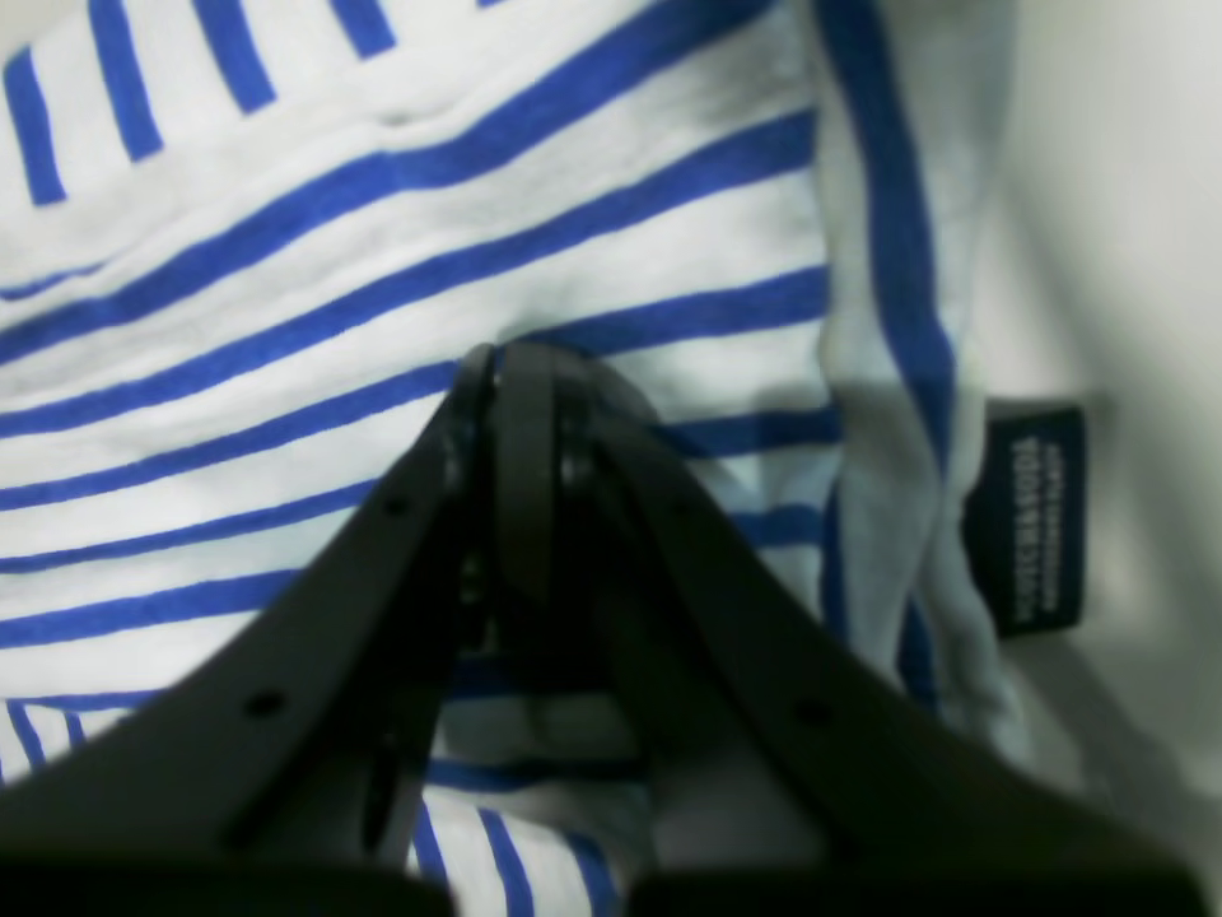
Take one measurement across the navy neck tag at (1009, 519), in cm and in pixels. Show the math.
Real size: about 1.8 cm
Edges: (964, 518), (1086, 522)
Size in pixels = sqrt((1086 - 964)^2 + (522 - 518)^2) = 122 px
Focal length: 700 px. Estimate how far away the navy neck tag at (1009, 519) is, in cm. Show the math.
Depth = focal length * real size / size in pixels = 700 * 1.8 / 122 = 10.3 cm
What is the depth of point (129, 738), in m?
0.053
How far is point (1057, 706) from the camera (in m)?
0.114
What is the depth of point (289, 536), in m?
0.150
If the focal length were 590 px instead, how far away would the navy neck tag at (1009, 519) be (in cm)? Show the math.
Depth = focal length * real size / size in pixels = 590 * 1.8 / 122 = 8.7 cm
